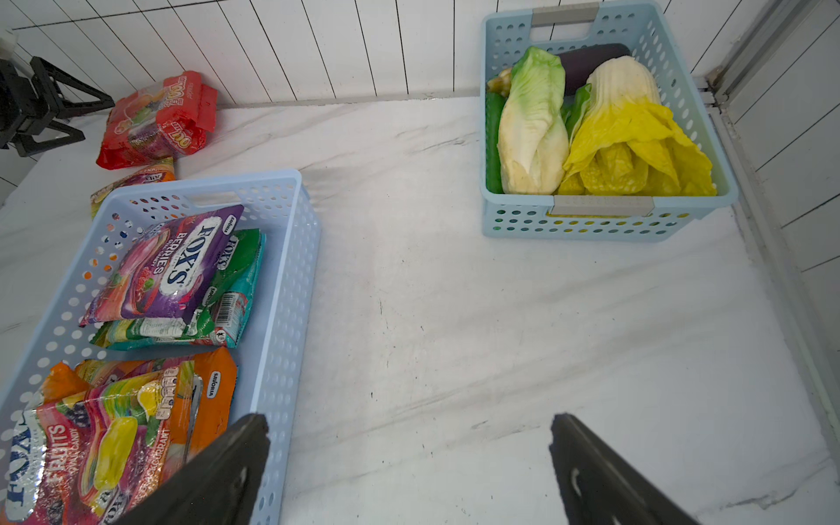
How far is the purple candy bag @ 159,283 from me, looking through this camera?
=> I'd say 30.3 cm.
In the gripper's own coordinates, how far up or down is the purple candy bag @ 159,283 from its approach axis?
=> Move the gripper 6.5 cm down.
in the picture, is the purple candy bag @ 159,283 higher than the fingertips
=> Yes.
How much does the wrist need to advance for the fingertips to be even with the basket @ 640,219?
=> 20.9 cm or so.
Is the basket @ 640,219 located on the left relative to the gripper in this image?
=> no
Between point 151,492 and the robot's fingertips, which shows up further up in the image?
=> In the image, the robot's fingertips appear further up.
